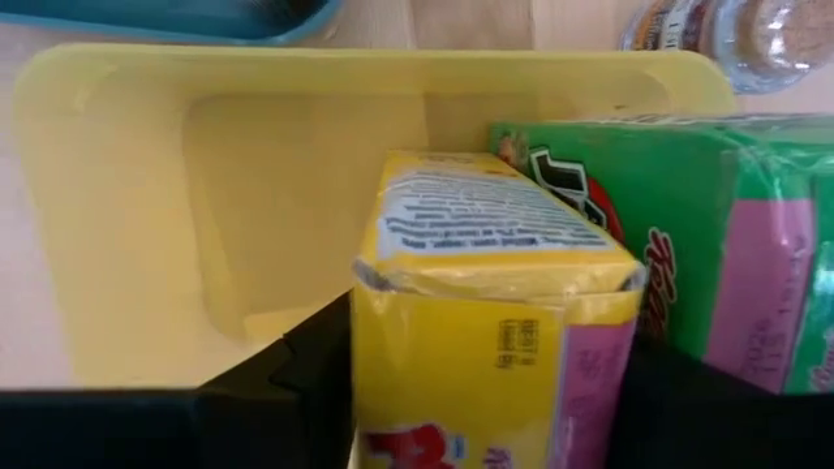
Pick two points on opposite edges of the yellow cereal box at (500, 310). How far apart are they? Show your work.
Physical span ~ 4.0 cm
Edge pixels: (353, 310), (636, 310)
Span in pixels = 636 - 353 = 283 px
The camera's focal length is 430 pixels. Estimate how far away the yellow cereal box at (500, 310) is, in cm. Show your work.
Distance from the camera = focal length * physical span / span in pixels = 430 * 4.0 / 283 = 6.1 cm
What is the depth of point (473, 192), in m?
0.095
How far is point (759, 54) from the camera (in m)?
0.122
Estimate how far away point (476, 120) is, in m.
0.173
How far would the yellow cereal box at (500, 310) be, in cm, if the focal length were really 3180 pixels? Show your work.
Distance from the camera = focal length * physical span / span in pixels = 3180 * 4.0 / 283 = 44.9 cm
